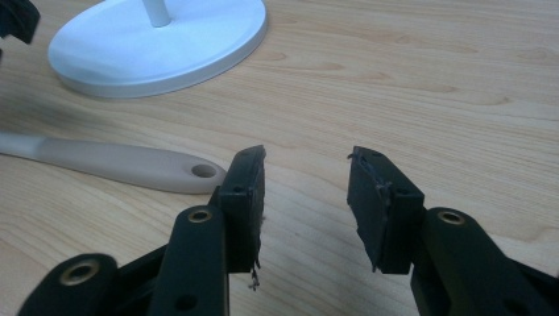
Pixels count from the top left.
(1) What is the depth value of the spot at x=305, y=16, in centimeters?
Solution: About 29.4cm from the camera.
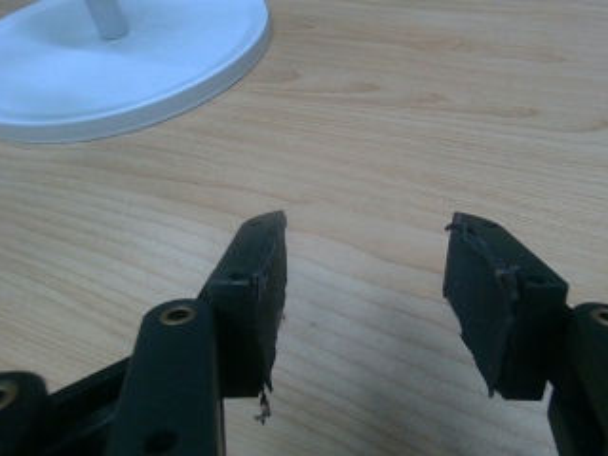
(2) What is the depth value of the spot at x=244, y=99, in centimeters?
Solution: About 23.8cm from the camera.
